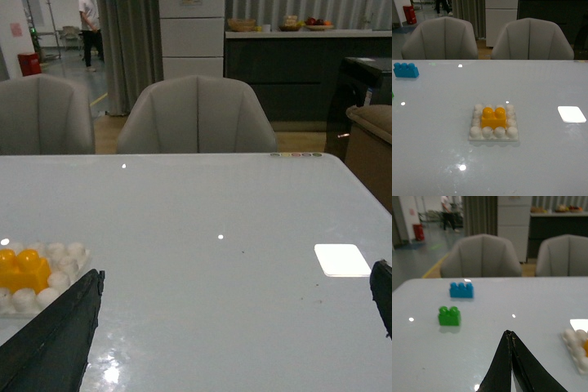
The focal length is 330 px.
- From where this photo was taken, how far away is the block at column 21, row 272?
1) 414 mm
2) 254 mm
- 1)
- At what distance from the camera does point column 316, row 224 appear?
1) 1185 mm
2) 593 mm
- 2)
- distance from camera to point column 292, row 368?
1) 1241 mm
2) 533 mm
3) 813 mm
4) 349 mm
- 4)
